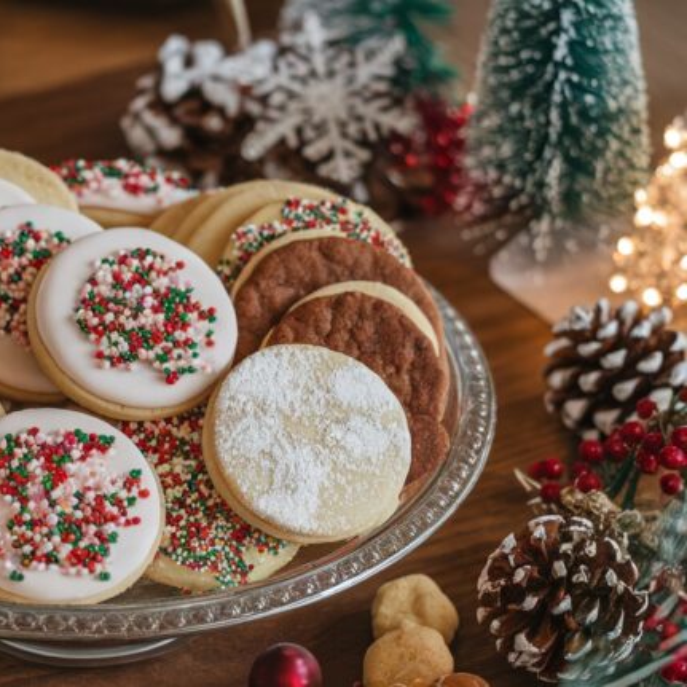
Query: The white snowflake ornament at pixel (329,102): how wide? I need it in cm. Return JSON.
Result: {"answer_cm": 7.3}
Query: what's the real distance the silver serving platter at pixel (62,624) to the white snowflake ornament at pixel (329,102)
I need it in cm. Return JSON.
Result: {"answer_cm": 32.6}
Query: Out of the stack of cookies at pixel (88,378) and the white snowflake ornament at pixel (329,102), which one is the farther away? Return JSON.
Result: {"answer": "white snowflake ornament"}
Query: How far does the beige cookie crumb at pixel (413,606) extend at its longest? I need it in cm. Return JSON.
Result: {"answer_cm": 2.7}
